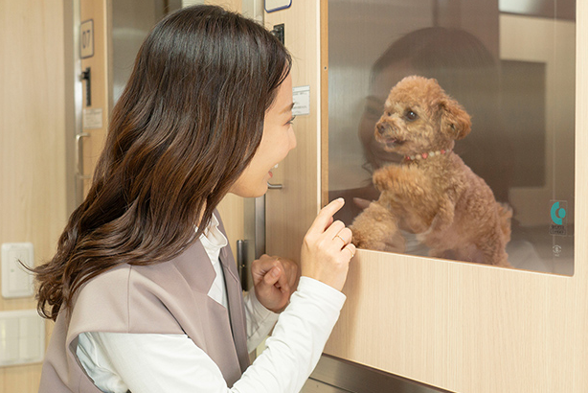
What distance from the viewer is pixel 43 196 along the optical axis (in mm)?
1649

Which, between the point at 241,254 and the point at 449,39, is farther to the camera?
the point at 241,254

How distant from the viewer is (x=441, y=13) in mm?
772

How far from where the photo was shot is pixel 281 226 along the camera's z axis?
107 cm

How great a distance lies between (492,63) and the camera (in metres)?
0.72

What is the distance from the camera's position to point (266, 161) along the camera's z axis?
2.74ft

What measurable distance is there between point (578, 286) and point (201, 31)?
598 mm

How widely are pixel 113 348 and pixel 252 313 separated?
40cm

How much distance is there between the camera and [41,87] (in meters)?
1.63

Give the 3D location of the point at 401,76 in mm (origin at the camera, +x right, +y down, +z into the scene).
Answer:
(167, -187, 833)

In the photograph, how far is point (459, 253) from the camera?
0.77 meters

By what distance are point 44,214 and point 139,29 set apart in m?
0.63

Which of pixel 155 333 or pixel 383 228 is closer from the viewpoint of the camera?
pixel 155 333

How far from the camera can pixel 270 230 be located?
3.61 ft

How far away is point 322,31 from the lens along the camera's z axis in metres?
0.95

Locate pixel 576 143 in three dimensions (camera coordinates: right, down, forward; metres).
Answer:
(0.33, -0.06, 0.63)

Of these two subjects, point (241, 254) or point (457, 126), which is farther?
point (241, 254)

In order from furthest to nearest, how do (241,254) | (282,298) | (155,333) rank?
(241,254), (282,298), (155,333)

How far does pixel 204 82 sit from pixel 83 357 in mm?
433

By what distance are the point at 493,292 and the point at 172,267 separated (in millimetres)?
449

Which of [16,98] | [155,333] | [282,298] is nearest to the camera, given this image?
[155,333]

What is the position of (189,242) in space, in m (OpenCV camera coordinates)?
(-0.15, 0.07, 0.78)

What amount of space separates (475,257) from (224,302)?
0.42m
